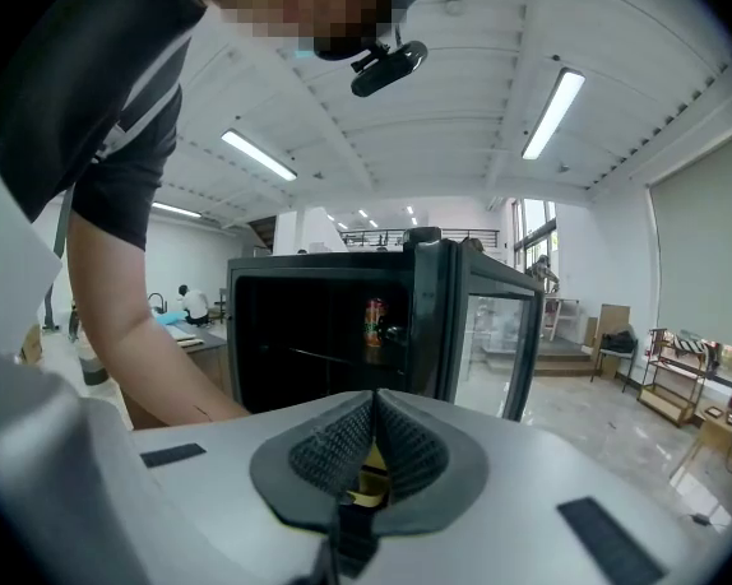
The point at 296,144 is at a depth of 2337 millimeters.
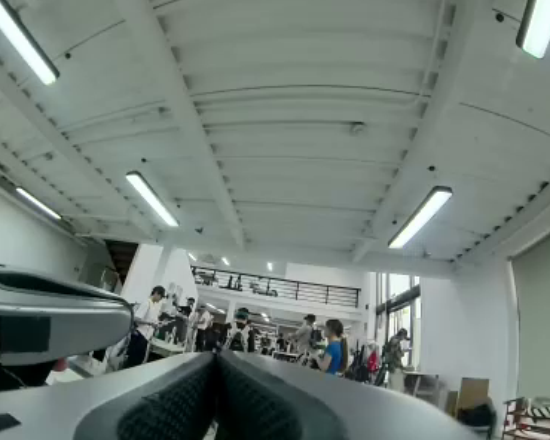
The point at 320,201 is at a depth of 3255 millimeters.
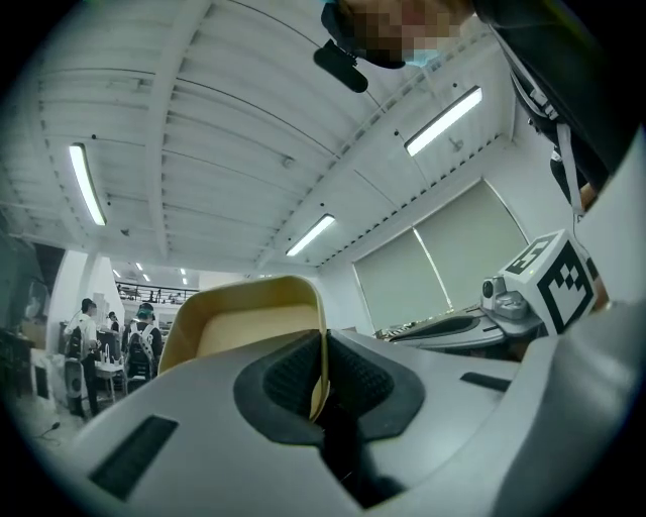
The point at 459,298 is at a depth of 2619 millimeters.
